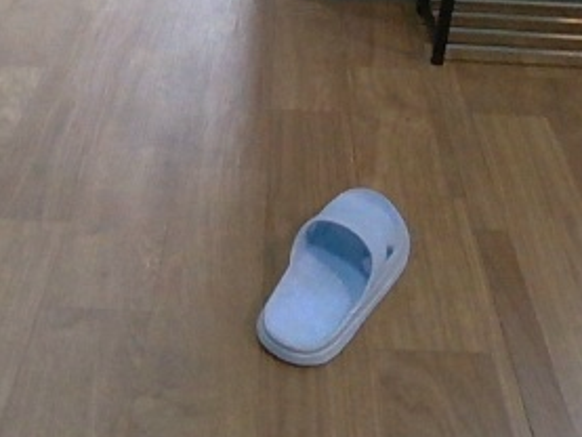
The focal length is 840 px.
<question>the light blue slide sandal near (349, 253), width
Report lengths in m. Just the number.</question>
<answer>0.095</answer>
<question>Report the point-to-point distance between the rack near (480, 28) and the light blue slide sandal near (349, 253). Report lengths in m. Just the number.</question>
<answer>0.644</answer>
<question>Camera-wise, the light blue slide sandal near (349, 253) or the rack, which is closer?</question>
<answer>light blue slide sandal</answer>
